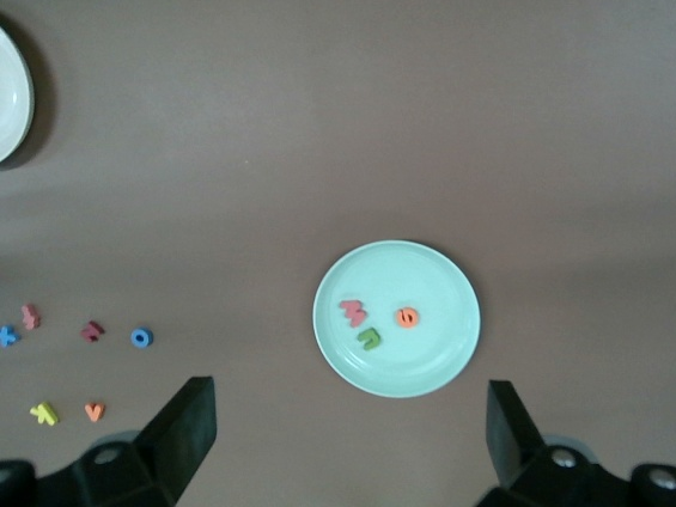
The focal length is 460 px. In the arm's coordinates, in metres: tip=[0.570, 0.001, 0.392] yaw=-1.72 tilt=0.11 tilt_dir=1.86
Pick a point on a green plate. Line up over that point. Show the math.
Green plate: at (421, 365)
Spot straight below the gripper: (407, 218)
Error right in the image ≈ 0.017 m
Error up in the image ≈ -0.183 m
Image right, in the arm's axes = (cos(yaw), sin(yaw)) = (cos(-1.72), sin(-1.72)) = (-0.149, -0.989)
Image up, in the arm's axes = (-sin(yaw), cos(yaw)) = (0.989, -0.149)
Move = error right * image right + error up * image up = 0.017 * (-0.149, -0.989) + (-0.183) * (0.989, -0.149) = (-0.184, 0.010) m
Goal = tip + move = (0.570, 0.001) + (-0.184, 0.010) = (0.386, 0.011) m
Length of the move = sqrt((-0.184)^2 + 0.010^2) = 0.184 m
Lined up already (within 0.02 m)? 0.184 >= 0.02, so no
